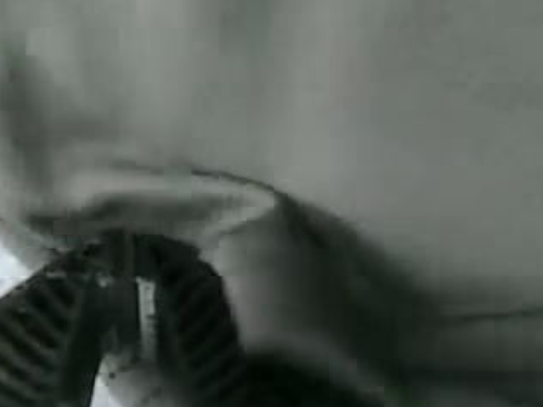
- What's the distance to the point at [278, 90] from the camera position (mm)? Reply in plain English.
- That's 117 mm.
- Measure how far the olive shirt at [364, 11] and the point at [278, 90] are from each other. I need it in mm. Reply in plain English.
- Roughly 19 mm.
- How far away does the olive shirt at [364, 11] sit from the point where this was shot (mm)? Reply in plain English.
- Close to 104 mm.
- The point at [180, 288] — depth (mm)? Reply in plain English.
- Roughly 118 mm.
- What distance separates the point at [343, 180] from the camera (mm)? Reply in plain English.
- 122 mm or so.
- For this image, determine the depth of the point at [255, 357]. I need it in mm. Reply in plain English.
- The depth is 104 mm.
